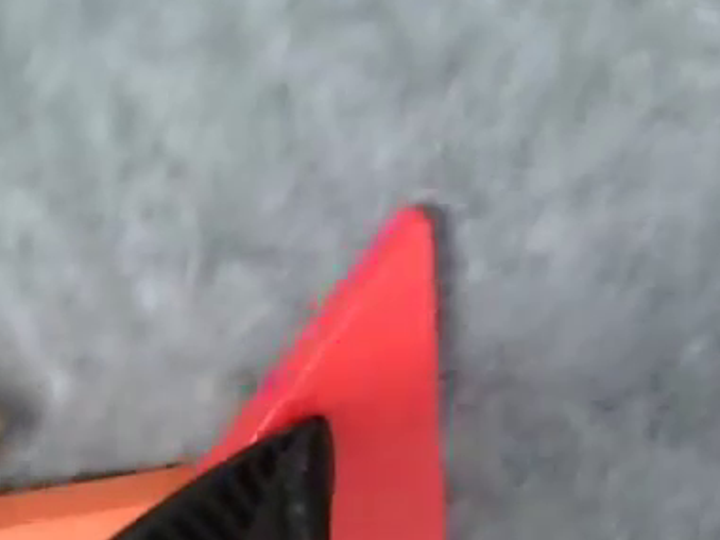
Range to the spot at x=171, y=178 (meters)?
Answer: 0.104 m
How far away from the viewer does the red triangle at x=377, y=425 sit (meters)?
Answer: 0.117 m
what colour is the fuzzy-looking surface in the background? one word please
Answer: grey
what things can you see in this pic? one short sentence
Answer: there's a red pointed piece, an orange piece and a ridged black tip on a mottled surface.
Report the depth value at the spot at x=668, y=185. Answer in meters.
Answer: 0.109 m
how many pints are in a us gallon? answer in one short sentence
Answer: there are 8 us pints in a us gallon.
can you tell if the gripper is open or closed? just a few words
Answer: can't tell from this view
